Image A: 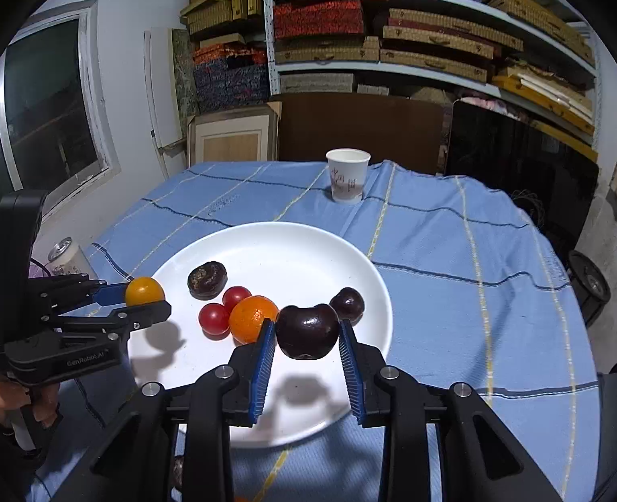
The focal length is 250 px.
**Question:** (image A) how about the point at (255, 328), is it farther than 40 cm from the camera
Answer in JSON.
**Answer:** {"estimate": false}

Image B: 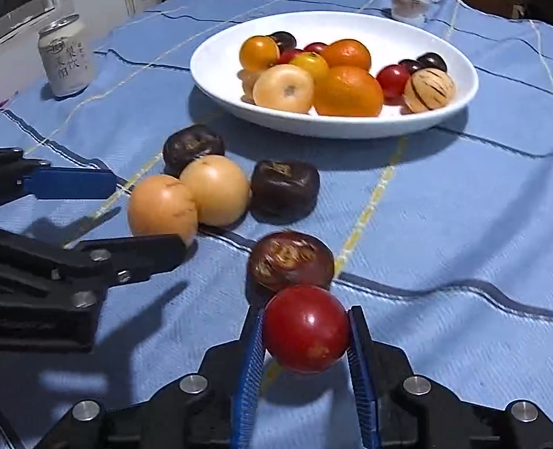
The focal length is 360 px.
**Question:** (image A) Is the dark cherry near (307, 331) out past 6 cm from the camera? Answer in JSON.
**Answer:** {"estimate": true}

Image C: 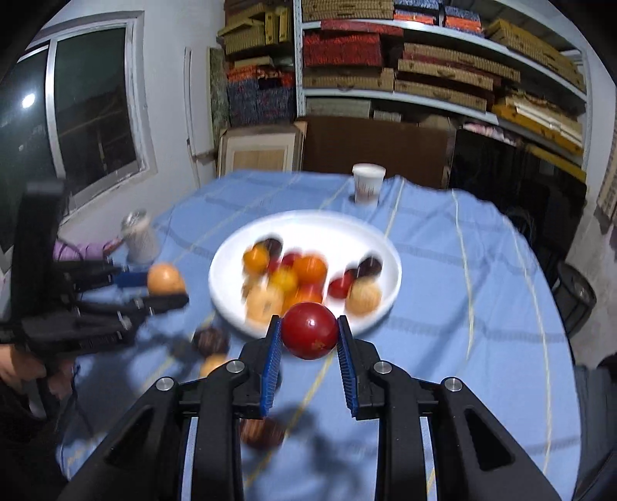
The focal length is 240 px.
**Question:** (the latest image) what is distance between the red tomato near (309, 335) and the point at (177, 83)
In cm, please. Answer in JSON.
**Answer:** {"estimate_cm": 167.5}

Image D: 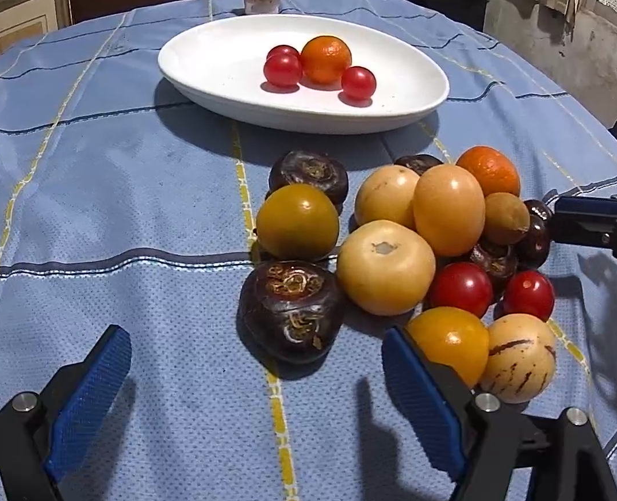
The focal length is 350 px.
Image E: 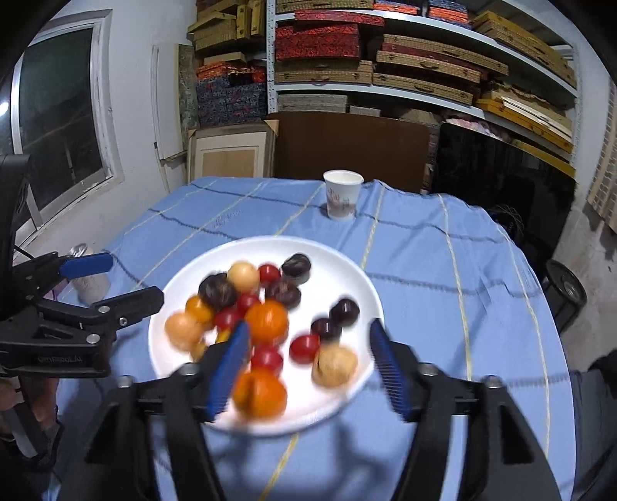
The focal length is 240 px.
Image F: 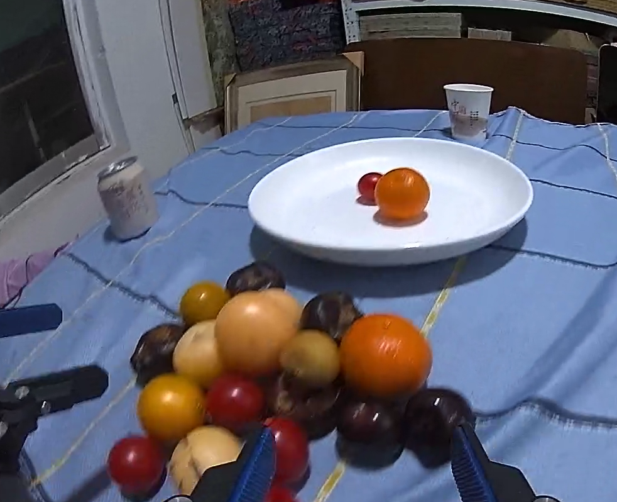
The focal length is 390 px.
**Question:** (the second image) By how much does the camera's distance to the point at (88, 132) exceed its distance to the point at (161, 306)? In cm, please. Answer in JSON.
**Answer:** {"estimate_cm": 12.0}

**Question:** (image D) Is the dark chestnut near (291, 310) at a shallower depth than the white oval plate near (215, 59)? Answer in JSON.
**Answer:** {"estimate": true}

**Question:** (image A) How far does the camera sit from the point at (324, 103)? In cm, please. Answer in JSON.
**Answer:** {"estimate_cm": 108.2}

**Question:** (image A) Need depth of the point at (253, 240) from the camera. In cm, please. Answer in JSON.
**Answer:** {"estimate_cm": 30.6}

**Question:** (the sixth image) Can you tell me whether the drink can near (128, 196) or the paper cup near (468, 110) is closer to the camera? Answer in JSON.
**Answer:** {"estimate": "drink can"}

